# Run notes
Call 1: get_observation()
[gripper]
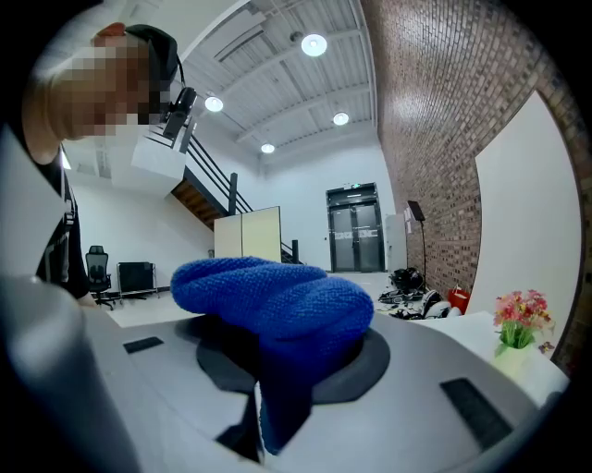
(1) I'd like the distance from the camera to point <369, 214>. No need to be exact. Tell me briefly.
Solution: 4.7 m or so.
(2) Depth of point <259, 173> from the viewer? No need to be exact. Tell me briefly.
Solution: Around 6.5 m.
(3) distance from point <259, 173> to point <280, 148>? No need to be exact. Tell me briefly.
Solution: Straight line: 1.6 m.
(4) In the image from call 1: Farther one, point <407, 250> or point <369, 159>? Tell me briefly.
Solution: Point <369, 159>.
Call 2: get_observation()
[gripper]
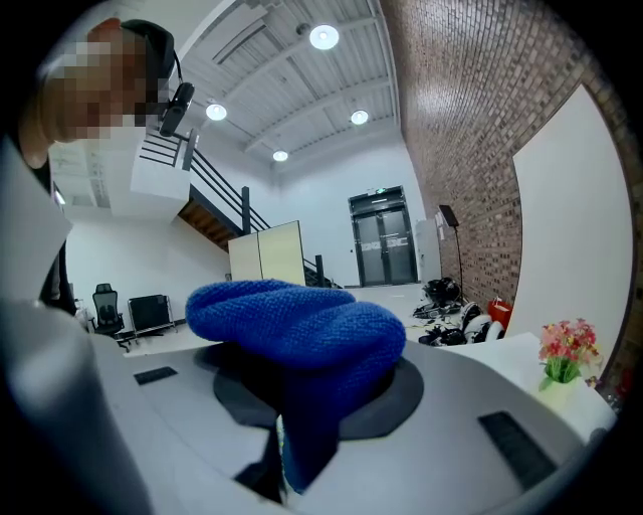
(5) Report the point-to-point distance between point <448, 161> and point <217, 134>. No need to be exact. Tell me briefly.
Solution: Approximately 6.5 m.
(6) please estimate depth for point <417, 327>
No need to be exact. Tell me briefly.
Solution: Depth: 1.9 m.
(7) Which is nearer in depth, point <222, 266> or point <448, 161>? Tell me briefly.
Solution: Point <448, 161> is nearer.
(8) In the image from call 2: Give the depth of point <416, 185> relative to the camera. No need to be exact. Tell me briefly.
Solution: Around 4.2 m.
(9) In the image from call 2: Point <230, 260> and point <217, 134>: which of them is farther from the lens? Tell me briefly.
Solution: Point <217, 134> is further away.
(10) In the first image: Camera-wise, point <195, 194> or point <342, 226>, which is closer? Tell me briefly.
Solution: Point <195, 194>, it seems.
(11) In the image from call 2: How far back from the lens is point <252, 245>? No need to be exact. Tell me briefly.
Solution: Depth: 2.7 m.
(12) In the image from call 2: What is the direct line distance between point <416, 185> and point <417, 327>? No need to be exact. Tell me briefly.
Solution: Roughly 4.4 m in a straight line.
